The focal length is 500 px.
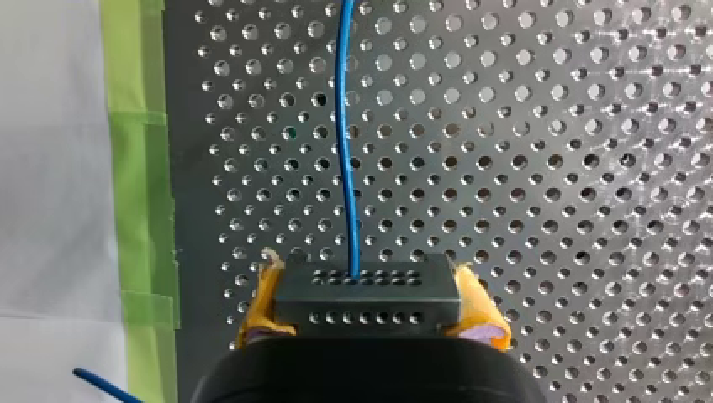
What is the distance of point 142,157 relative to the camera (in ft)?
1.096

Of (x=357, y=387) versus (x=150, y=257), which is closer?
(x=357, y=387)

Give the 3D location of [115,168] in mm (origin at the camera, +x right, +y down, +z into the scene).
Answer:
(-162, -31, 339)

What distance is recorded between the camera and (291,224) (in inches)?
13.15

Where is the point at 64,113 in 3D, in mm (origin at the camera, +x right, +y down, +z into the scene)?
(-195, -68, 338)

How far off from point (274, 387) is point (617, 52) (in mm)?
282

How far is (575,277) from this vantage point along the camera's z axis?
0.317m

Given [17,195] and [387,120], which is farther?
[17,195]

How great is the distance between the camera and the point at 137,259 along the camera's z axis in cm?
35.4

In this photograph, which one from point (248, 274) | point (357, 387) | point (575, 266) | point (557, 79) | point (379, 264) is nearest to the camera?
point (357, 387)

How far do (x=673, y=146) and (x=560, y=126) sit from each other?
0.206 ft

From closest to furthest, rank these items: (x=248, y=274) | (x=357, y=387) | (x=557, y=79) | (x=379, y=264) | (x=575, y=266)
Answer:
1. (x=357, y=387)
2. (x=379, y=264)
3. (x=557, y=79)
4. (x=575, y=266)
5. (x=248, y=274)

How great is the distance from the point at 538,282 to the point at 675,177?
0.099m

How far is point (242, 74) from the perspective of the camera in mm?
311

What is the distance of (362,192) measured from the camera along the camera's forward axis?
0.320m

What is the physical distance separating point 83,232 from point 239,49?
0.566 ft

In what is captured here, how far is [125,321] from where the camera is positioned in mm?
369

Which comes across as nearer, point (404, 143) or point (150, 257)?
point (404, 143)

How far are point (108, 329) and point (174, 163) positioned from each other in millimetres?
140

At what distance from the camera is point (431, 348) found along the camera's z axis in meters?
0.082

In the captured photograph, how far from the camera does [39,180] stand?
1.165 feet

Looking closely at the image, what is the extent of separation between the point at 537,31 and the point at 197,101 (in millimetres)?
206

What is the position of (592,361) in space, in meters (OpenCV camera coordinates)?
(0.153, 0.096, 0.332)
